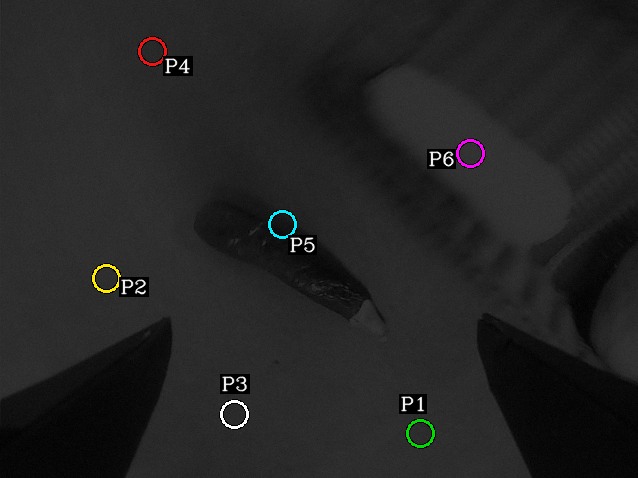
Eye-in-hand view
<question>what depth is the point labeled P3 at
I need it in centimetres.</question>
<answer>35.1 cm</answer>
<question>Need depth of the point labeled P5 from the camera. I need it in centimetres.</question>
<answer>37.7 cm</answer>
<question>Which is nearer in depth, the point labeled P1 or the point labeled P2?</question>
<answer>the point labeled P1</answer>
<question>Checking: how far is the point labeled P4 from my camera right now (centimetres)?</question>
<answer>42.7 cm</answer>
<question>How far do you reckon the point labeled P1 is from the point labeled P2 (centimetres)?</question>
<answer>28.4 cm</answer>
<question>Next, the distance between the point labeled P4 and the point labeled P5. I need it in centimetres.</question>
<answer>21.3 cm</answer>
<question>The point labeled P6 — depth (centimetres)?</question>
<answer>27.0 cm</answer>
